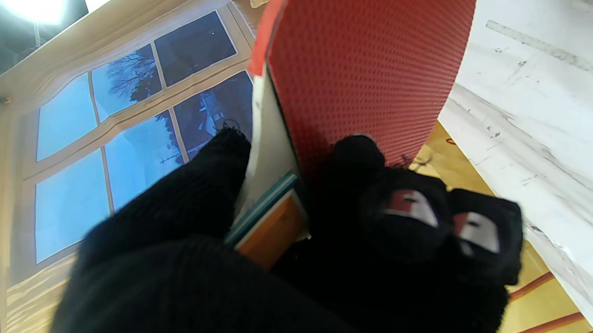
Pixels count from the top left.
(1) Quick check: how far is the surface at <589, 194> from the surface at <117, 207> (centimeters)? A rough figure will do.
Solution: 76 cm
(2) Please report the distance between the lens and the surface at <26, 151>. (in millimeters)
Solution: 729 mm
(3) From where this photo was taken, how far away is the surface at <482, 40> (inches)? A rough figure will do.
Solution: 11 in
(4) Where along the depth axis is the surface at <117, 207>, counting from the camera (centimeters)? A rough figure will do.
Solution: 58 cm
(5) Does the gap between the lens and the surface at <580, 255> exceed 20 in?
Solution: no
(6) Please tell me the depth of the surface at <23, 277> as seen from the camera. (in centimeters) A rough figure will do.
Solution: 57 cm
